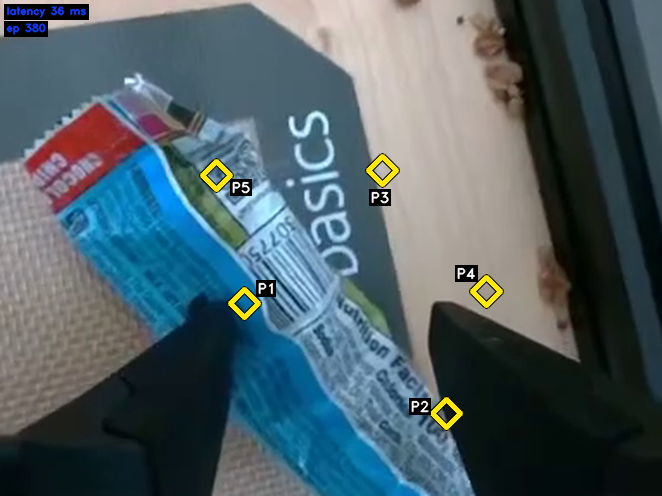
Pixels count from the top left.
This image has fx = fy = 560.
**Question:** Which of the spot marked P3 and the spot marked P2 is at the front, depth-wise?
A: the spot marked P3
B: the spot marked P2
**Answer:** B

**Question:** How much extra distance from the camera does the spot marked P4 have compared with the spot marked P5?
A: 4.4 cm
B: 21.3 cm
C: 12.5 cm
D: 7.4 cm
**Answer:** A

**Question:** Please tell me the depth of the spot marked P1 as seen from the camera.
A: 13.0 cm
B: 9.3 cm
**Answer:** B

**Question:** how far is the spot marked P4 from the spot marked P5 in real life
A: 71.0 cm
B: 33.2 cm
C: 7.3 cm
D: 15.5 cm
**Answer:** C

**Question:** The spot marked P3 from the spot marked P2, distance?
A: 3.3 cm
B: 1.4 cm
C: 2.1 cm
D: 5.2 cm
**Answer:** D

